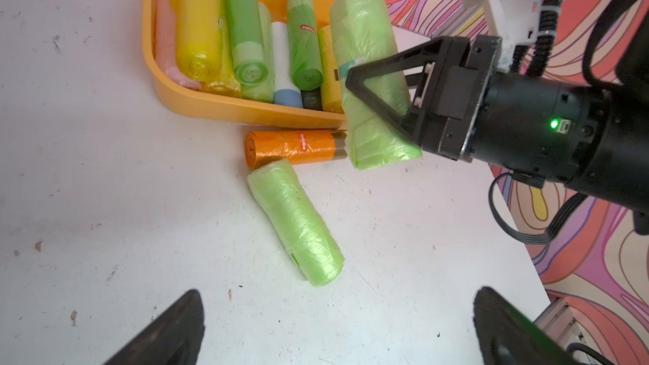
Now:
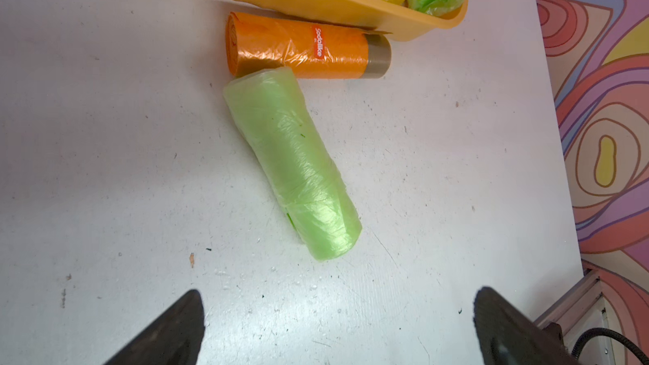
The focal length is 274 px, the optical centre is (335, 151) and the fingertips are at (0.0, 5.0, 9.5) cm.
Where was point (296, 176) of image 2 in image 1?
[295, 225]
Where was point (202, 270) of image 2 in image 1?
[236, 302]
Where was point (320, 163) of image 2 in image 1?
[311, 215]
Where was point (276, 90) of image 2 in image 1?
[280, 173]
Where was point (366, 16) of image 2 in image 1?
[330, 123]
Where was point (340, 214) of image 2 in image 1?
[328, 248]
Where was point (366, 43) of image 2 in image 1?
[333, 138]
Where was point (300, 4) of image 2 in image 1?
[289, 121]
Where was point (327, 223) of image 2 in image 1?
[319, 255]
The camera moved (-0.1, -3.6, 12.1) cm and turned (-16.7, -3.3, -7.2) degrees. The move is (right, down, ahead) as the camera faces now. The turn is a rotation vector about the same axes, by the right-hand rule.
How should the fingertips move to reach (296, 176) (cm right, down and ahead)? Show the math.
Match in image 1: (295, 225)
Lens distortion: small, but non-square pixels can throw off triangulation
Estimated depth ≈ 19.7 cm
Right of the camera = (x - centre x) × depth / focal length = (296 - 335) × 19.7 / 274 = -2.8 cm
Down from the camera = (y - centre y) × depth / focal length = (176 - 151) × 19.7 / 274 = 1.8 cm
Offset = (right, down, depth) - fingertips = (-2.8, 1.8, 19.7) - (0.0, 5.0, 9.5) = (-2.8, -3.2, 10.2) cm
Would the fingertips close on that exact spot? no
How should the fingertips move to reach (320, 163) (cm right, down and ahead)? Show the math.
Match in image 1: (311, 215)
Lens distortion: small, but non-square pixels can throw off triangulation
Estimated depth ≈ 20.4 cm
Right of the camera = (x - centre x) × depth / focal length = (320 - 335) × 20.4 / 274 = -1.1 cm
Down from the camera = (y - centre y) × depth / focal length = (163 - 151) × 20.4 / 274 = 0.9 cm
Offset = (right, down, depth) - fingertips = (-1.1, 0.9, 20.4) - (0.0, 5.0, 9.5) = (-1.1, -4.1, 10.9) cm
Would the fingertips close on that exact spot? no
